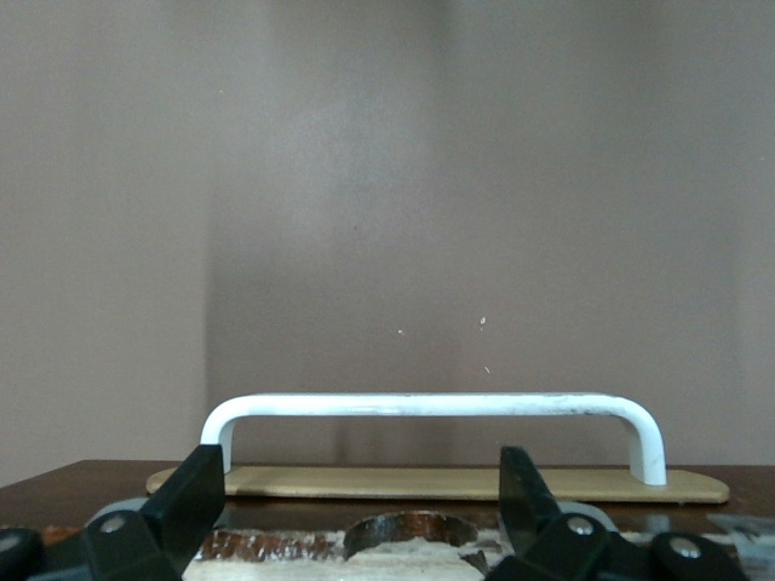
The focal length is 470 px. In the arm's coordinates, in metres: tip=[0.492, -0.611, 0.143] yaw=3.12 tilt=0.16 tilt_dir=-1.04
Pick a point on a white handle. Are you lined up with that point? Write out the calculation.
White handle: at (647, 448)
Going straight down, the gripper lands at: (396, 399)
Gap right in the image: about 0.108 m
Gap up in the image: about 0.002 m
Image right, in the arm's axes = (cos(yaw), sin(yaw)) = (cos(3.12), sin(3.12)) = (-1.000, 0.022)
Image up, in the arm's axes = (-sin(yaw), cos(yaw)) = (-0.022, -1.000)
Move = gap right * image right + gap up * image up = 0.108 * (-1.000, 0.022) + 0.002 * (-0.022, -1.000) = (-0.108, 0.000) m
New position = tip + move = (0.492, -0.611) + (-0.108, 0.000) = (0.384, -0.611) m
Distance to move = sqrt((-0.108)^2 + 0.000^2) = 0.108 m
Lined up (within 0.02 m)? 0.108 >= 0.02, so no
